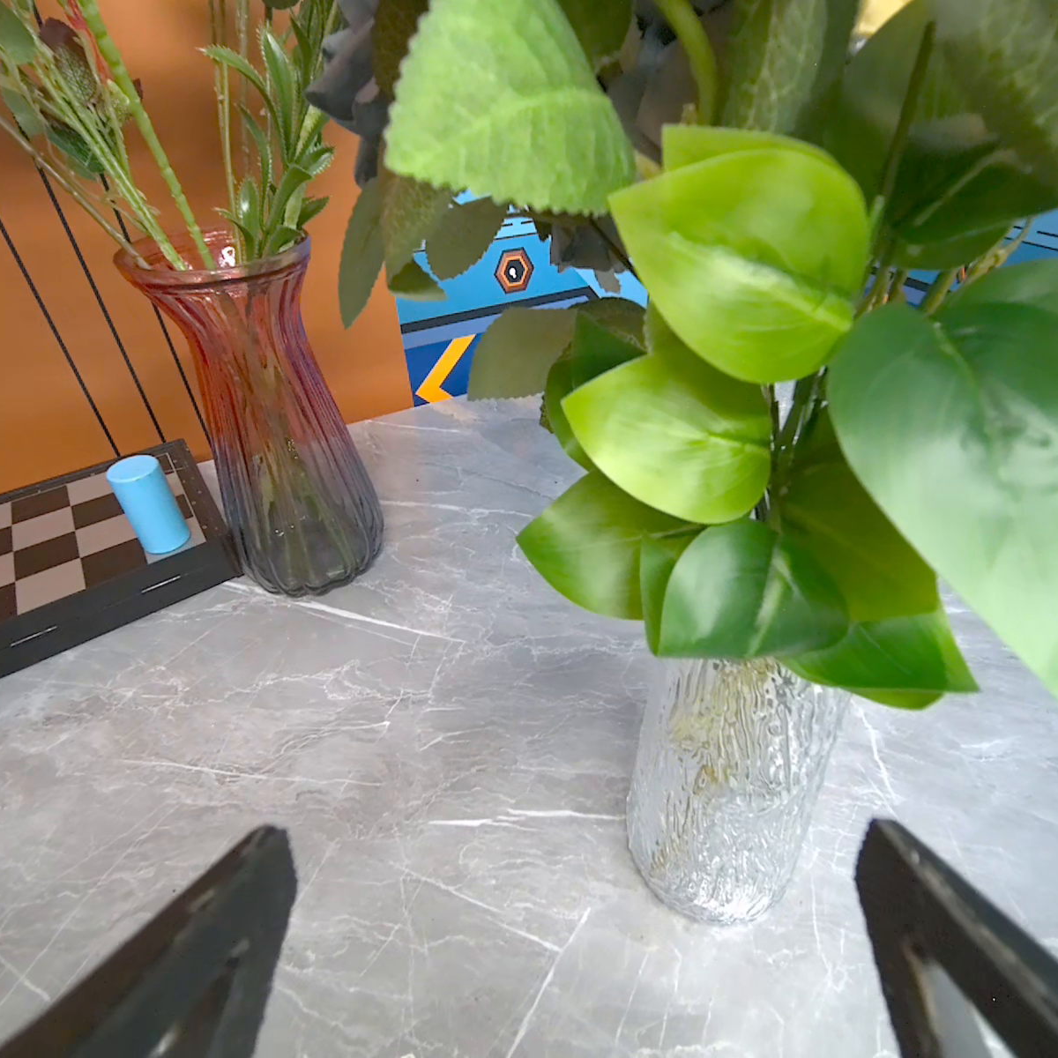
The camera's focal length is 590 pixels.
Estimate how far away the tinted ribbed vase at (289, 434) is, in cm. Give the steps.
Physical size ≈ 20.6 cm
Endpoints: (219, 269), (350, 579)
Apparent size = sqrt((350 - 219)^2 + (579 - 269)^2) = 337 px
Distance from the camera = focal length * physical size / apparent size = 590 * 20.6 / 337 = 36.1 cm
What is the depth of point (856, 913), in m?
0.275
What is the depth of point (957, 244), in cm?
10.9
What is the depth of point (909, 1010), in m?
0.086
